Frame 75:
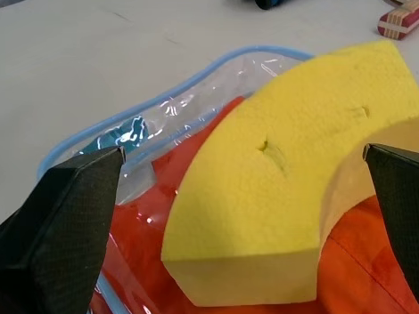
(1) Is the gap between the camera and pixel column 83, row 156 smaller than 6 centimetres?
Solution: no
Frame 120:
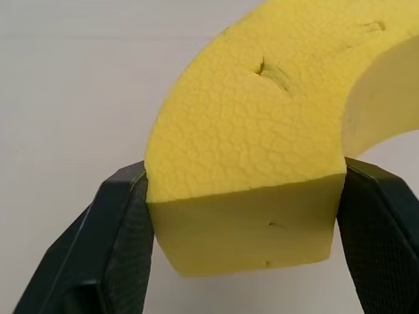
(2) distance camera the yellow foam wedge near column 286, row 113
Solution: Around 8.3 centimetres.
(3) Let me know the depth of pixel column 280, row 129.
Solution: Approximately 8.1 centimetres.
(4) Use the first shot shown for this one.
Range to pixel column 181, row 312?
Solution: I'd say 12.9 centimetres.
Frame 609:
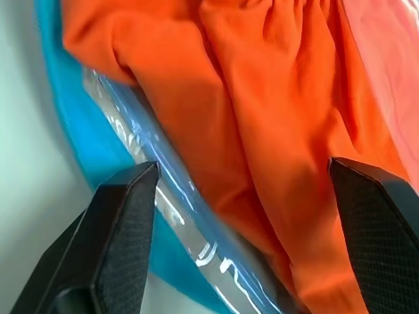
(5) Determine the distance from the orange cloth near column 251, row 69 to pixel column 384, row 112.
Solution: ~7.3 centimetres
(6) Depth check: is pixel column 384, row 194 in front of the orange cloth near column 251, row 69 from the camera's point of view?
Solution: yes
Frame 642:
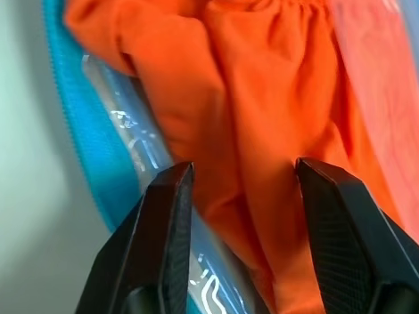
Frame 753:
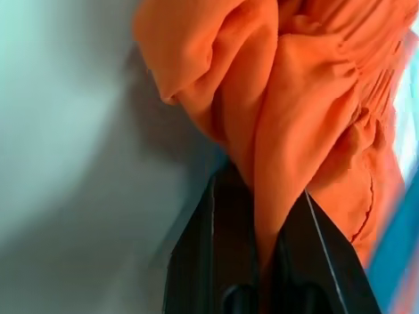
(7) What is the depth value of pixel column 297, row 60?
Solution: About 7.3 centimetres from the camera.
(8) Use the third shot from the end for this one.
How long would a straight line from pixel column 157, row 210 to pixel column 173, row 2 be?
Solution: Estimated: 6.2 centimetres.
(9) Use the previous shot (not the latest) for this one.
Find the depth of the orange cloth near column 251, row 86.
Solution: About 9.4 centimetres.
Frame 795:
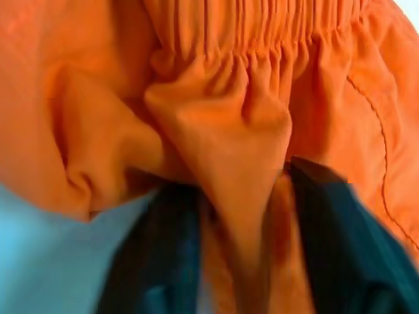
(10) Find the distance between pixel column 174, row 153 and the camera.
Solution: Approximately 7.7 centimetres.
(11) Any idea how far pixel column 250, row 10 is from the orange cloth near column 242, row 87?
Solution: The distance is about 1.9 centimetres.
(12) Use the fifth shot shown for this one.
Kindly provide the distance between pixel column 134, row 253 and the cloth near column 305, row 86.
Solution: ~5.8 centimetres
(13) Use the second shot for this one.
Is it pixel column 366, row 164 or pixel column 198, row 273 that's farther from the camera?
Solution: Pixel column 198, row 273 is further.
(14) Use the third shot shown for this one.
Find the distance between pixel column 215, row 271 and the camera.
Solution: The depth is 10.7 centimetres.
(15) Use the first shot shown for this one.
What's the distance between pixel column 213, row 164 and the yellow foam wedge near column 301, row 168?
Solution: Roughly 2.9 centimetres in a straight line.
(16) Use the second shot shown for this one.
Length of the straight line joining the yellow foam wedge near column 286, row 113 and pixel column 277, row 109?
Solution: My estimate is 0.3 centimetres.
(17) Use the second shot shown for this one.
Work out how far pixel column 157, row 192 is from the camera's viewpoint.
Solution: Around 8.1 centimetres.
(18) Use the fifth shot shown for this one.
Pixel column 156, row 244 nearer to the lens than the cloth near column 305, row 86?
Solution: no
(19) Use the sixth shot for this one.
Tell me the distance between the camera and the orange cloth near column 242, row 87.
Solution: 8.2 centimetres or so.
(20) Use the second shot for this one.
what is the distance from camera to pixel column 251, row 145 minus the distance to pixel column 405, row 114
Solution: Around -3.4 centimetres, I think.
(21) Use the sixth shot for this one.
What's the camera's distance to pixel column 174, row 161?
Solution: Roughly 7.8 centimetres from the viewpoint.
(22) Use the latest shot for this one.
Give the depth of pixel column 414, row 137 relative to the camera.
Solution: It's roughly 13.4 centimetres from the lens.
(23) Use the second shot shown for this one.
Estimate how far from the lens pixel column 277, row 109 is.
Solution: About 8.4 centimetres from the camera.
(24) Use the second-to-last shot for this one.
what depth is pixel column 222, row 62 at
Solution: Estimated at 6.8 centimetres.
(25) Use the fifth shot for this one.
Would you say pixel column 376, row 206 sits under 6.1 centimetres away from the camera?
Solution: no
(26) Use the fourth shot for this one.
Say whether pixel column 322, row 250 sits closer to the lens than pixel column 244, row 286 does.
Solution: yes
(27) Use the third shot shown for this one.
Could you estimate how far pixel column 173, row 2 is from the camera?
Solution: 10.3 centimetres.
